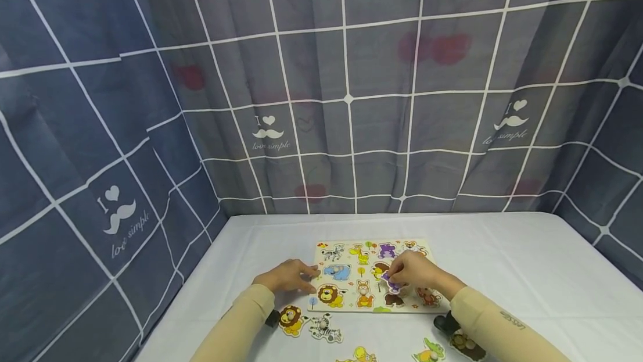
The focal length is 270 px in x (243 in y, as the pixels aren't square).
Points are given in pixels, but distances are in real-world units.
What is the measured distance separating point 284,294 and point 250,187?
0.386 metres

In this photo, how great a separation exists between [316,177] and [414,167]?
11.05 inches

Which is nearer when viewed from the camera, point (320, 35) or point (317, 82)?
point (320, 35)

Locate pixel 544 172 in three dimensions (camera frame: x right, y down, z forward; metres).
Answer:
(0.596, -0.025, 0.725)

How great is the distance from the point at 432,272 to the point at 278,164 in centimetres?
50.7

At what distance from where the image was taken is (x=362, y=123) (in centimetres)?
69.3

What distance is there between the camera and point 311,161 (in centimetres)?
78.3

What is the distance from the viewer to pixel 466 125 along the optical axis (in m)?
0.652

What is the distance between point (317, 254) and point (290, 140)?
353 mm

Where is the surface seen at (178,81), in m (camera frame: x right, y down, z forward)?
(-0.366, -0.284, 0.686)

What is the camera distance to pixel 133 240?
47.1cm

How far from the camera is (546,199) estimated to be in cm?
77.9

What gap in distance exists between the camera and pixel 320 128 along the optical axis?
0.715 m

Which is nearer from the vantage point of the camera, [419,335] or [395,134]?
[419,335]

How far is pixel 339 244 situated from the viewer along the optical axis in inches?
29.08

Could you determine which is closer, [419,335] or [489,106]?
[419,335]

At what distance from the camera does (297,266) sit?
590 millimetres

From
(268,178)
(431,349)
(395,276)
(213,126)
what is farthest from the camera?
(268,178)

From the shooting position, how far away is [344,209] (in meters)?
0.868

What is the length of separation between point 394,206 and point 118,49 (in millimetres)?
785

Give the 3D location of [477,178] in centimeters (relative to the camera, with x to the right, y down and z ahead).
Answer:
(42.7, -0.6, 74.0)

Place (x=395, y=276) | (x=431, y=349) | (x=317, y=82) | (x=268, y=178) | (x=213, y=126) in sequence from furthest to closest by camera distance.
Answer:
(x=268, y=178)
(x=213, y=126)
(x=317, y=82)
(x=395, y=276)
(x=431, y=349)

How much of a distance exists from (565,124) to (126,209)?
96.9cm
